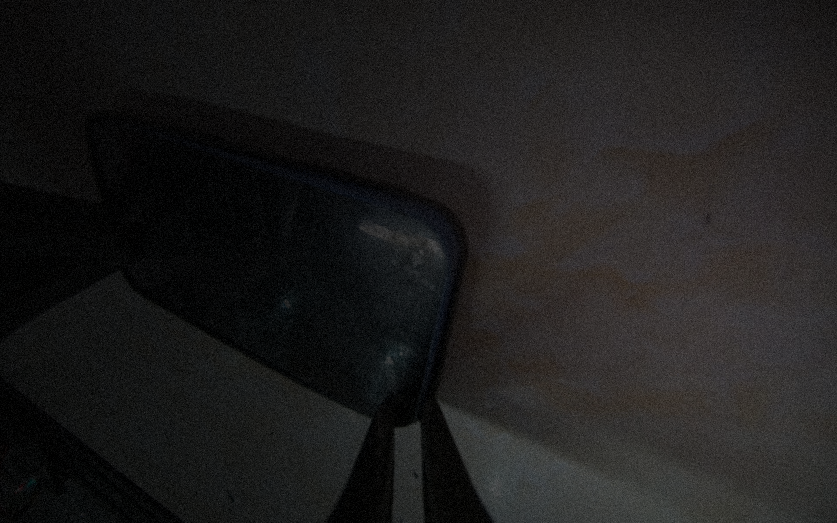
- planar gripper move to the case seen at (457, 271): 1.5 cm to the right; 4.7 cm up
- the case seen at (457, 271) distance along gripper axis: 0.6 cm
